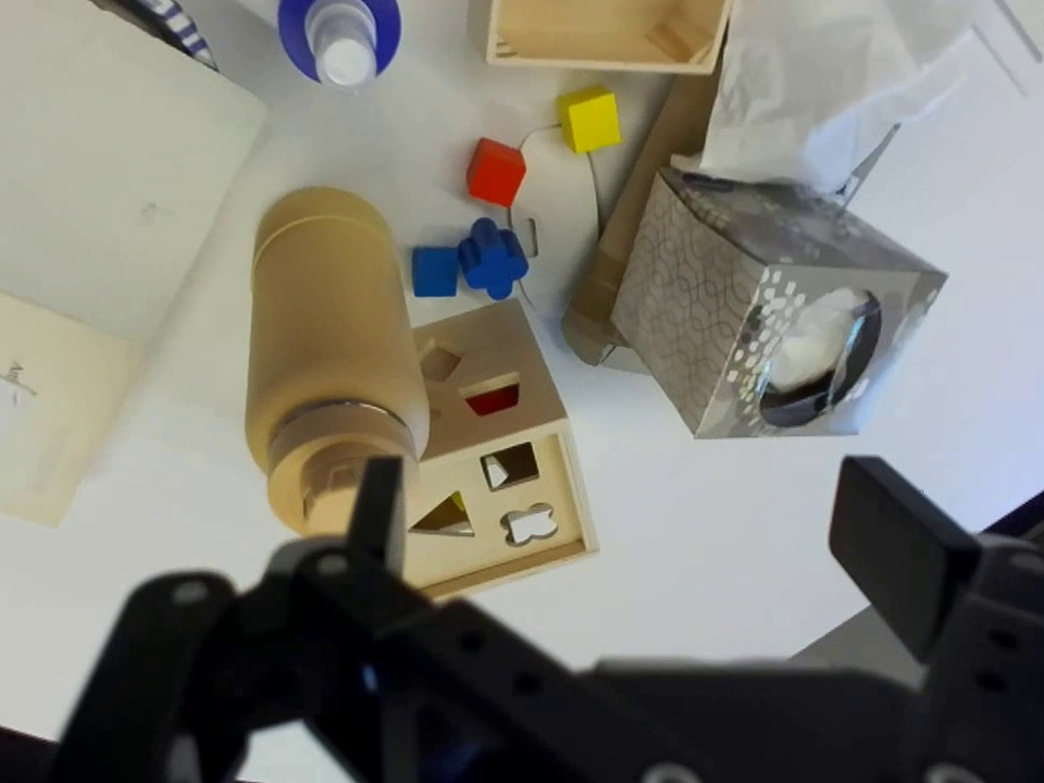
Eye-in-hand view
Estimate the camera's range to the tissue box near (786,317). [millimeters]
In camera coordinates, the tissue box near (786,317) has a depth of 426 mm.
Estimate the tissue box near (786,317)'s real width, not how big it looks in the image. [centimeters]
In reality, the tissue box near (786,317) is 16.8 cm wide.
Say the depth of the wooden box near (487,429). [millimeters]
Measured from the camera, the wooden box near (487,429) is 492 mm away.
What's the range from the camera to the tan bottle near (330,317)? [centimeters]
From the viewpoint of this photo, the tan bottle near (330,317) is 39.7 cm away.
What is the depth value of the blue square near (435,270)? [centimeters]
Along the camera's viewing axis, the blue square near (435,270) is 54.1 cm out.
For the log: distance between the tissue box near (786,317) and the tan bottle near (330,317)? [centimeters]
The tissue box near (786,317) and the tan bottle near (330,317) are 24.1 cm apart.
